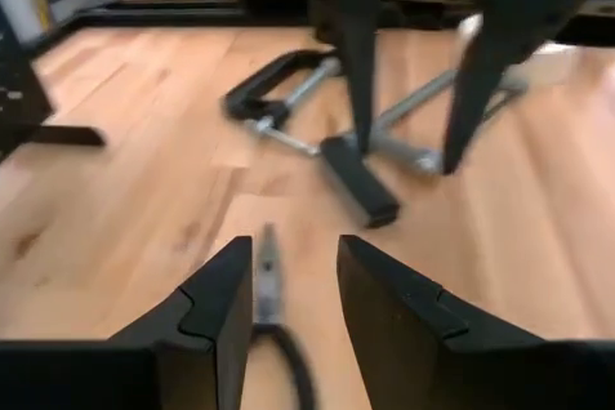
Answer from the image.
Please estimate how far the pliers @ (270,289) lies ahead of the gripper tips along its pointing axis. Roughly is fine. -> 12 cm
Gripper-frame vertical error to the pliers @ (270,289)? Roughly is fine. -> 9 cm down
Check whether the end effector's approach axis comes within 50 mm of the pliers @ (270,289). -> no
